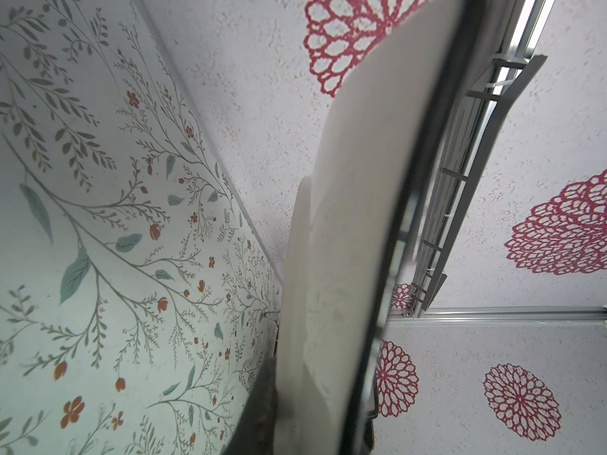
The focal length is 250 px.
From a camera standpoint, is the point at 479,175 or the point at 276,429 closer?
the point at 276,429

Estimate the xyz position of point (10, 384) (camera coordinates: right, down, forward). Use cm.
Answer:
(-17.7, 8.9, 14.7)

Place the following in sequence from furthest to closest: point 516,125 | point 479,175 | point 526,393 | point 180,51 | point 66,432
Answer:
point 526,393
point 516,125
point 180,51
point 479,175
point 66,432

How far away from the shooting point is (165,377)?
27.1 cm

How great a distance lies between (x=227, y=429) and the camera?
15.23 inches

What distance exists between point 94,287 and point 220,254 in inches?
8.20

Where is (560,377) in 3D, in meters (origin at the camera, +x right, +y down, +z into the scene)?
(0.724, 0.396, 0.750)

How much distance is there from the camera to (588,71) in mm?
344

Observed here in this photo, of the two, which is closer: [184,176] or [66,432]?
[66,432]

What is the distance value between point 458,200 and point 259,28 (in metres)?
0.344

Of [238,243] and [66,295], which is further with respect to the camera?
[238,243]

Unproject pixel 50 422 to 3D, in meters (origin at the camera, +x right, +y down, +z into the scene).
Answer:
(-0.171, 0.123, 0.166)

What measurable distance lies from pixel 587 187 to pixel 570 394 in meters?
0.591

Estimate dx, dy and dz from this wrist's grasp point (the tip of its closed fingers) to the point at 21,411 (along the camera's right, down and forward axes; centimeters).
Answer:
(-17.0, 5.7, 5.7)

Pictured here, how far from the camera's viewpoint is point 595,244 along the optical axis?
23.16 inches

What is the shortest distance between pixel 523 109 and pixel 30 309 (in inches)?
23.04

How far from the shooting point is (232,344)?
420mm

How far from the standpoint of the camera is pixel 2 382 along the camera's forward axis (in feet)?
0.471

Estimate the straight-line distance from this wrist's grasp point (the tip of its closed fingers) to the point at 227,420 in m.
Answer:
0.388

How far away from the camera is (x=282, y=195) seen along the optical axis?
54.3 centimetres

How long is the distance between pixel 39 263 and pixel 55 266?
11 millimetres

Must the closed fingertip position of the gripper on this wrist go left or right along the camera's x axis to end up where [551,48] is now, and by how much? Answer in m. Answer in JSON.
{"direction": "right", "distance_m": 0.311}

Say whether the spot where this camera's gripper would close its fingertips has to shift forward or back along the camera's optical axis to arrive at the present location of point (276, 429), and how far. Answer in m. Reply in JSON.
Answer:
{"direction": "back", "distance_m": 0.030}

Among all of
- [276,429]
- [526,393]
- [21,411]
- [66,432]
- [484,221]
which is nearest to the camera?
[276,429]

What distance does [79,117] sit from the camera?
20.0cm

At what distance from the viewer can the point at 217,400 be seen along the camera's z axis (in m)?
0.363

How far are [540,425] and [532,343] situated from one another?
0.670ft
